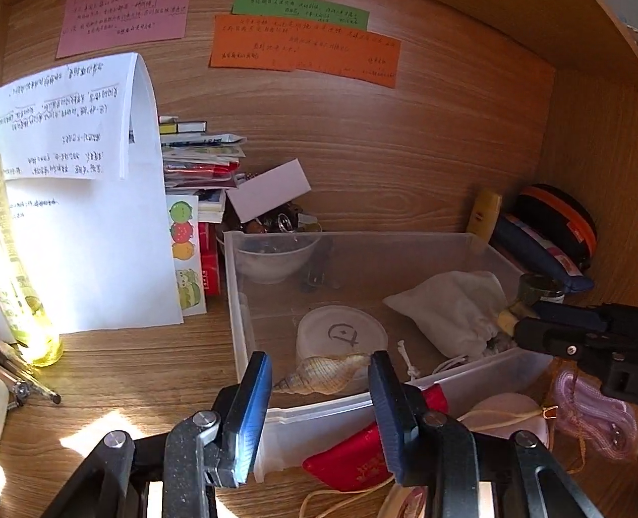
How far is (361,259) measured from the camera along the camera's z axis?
0.930 feet

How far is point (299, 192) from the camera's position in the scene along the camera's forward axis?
280mm

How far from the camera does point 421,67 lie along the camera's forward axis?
31.4cm

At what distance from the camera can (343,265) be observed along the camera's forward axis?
0.940 ft

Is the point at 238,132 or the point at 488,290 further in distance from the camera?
the point at 238,132

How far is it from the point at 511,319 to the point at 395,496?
0.399 feet

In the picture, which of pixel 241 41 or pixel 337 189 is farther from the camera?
pixel 337 189

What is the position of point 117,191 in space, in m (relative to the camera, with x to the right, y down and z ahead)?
(-0.137, -0.049, 0.176)

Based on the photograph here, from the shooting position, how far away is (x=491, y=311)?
0.746 feet

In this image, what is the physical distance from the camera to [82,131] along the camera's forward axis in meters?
0.119

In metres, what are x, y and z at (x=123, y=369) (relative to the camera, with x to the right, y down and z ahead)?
(-0.152, 0.083, 0.193)

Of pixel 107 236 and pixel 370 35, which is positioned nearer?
pixel 107 236

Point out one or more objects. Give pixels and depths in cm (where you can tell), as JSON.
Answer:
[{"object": "white cloth pouch", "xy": [457, 304], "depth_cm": 23.2}, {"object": "wooden desk", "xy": [129, 374], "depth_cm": 19.1}, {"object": "spiral seashell", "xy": [321, 374]}, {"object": "round lidded tub", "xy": [338, 331], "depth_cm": 21.4}]

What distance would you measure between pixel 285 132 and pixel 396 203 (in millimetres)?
178

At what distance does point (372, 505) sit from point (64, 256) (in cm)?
27.8

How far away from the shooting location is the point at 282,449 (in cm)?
12.7

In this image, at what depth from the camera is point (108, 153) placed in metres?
0.127

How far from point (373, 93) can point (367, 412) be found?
0.330m
